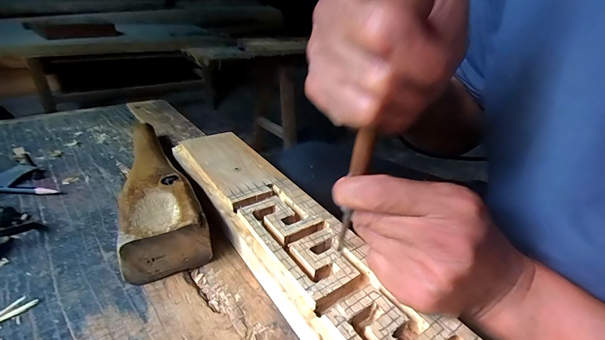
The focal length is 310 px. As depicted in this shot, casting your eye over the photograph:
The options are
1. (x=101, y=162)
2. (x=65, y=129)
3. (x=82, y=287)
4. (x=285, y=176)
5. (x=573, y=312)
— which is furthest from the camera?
(x=65, y=129)

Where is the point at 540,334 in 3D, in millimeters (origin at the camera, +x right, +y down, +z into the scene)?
(150, 104, 195)

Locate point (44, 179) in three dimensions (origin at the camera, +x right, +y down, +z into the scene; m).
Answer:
(-0.297, 0.011, 0.357)

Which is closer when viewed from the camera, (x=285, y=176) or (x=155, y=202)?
(x=155, y=202)

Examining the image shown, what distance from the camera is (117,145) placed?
44.0cm

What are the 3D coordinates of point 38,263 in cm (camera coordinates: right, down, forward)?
(-21.7, 7.7, 25.5)

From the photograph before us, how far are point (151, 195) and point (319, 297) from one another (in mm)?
170

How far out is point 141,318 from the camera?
0.711ft

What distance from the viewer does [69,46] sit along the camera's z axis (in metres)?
1.52

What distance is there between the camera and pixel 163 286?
0.24 metres

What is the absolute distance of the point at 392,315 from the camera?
0.20 m

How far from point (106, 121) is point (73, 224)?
27.0 cm

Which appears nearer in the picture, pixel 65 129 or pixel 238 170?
pixel 238 170

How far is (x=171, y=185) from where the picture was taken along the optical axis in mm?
287

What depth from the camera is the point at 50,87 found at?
7.228ft

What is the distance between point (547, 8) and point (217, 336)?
315 millimetres

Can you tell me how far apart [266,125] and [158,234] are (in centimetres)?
107.3

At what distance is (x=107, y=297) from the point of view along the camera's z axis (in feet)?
0.76

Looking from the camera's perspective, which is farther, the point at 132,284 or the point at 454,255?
the point at 132,284

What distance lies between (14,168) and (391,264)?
16.83 inches

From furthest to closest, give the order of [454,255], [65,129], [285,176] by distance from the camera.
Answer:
[65,129]
[285,176]
[454,255]

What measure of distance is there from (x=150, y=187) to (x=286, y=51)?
96.6 cm

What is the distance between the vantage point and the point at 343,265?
0.761 feet
